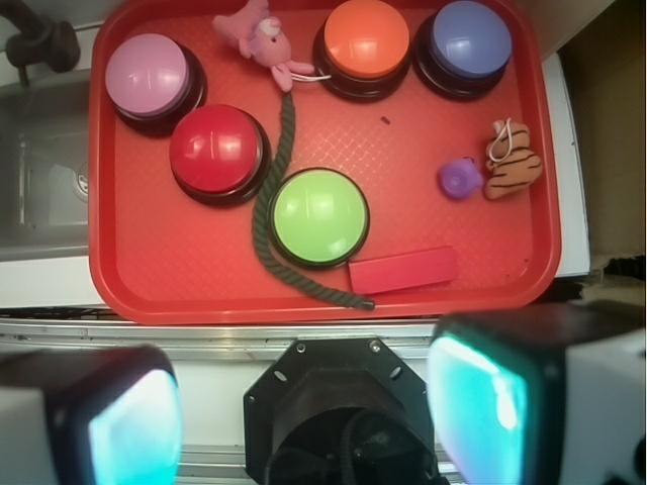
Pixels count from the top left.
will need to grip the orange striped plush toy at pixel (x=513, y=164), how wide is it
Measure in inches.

~1.6 inches.

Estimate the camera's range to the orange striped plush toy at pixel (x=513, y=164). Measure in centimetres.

~26.3 centimetres.

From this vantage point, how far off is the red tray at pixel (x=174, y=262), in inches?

~11.3 inches.

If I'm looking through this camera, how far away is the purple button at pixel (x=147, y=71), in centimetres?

~25.6 centimetres.

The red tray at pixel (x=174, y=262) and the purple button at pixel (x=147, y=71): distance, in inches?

~6.2 inches.

